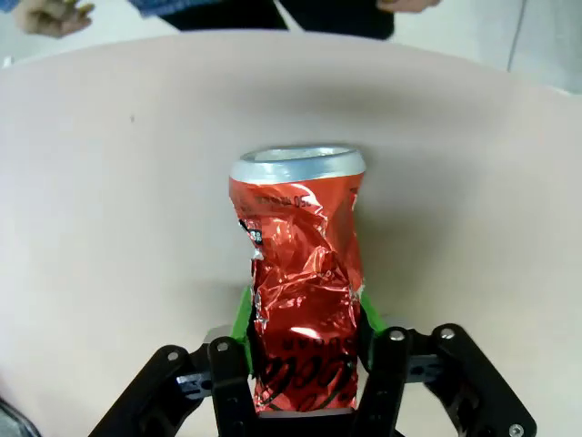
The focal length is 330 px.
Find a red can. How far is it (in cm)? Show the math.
Position in the image: (300, 291)
Opposite edges: (252, 279), (362, 279)
Span in the image = 362 − 252 = 110 px
Physical span ≈ 3.9 cm
Distance = focal length × physical span / span in the image = 330 × 3.9 / 110 = 11.7 cm
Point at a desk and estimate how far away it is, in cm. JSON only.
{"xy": [109, 228], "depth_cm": 14.0}
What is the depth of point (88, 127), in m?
0.131
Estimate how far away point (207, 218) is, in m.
0.133
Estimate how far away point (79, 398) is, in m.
0.172
